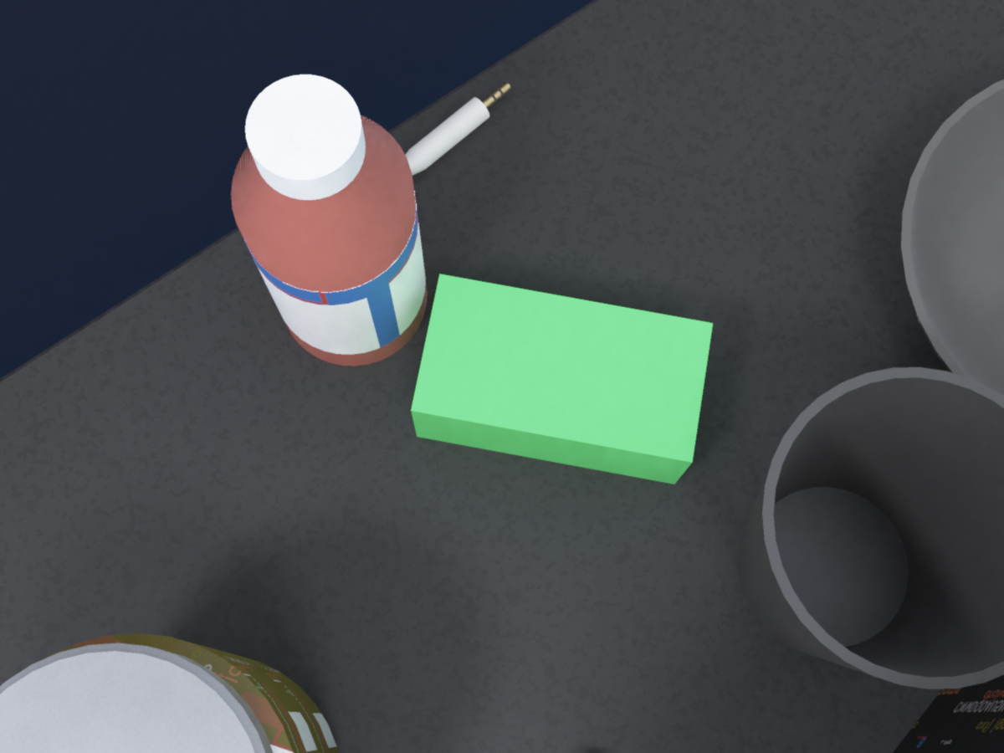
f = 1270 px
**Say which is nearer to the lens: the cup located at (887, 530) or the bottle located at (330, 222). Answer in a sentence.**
It looks like the bottle is nearer.

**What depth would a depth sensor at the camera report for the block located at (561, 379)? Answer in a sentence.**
I'd estimate 41.5 centimeters.

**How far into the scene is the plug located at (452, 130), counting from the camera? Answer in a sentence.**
That's 47.0 centimeters.

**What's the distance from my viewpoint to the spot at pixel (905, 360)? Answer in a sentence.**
The camera is 45.9 centimeters from the spot at pixel (905, 360).

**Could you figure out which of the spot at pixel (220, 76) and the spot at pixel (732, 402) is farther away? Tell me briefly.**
Farther: the spot at pixel (220, 76)

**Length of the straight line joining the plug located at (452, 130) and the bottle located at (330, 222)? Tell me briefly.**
About 13.3 centimeters, straight-line.

